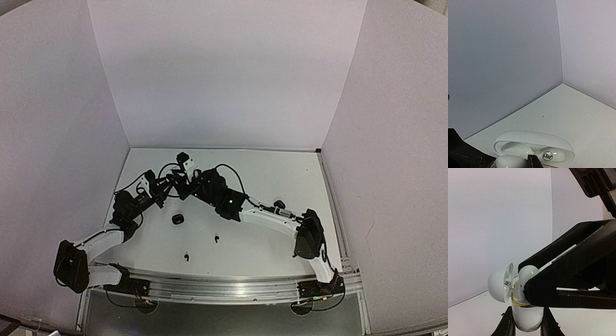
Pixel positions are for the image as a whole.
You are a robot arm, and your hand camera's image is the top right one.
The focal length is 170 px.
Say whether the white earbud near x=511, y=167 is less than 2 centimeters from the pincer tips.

Yes

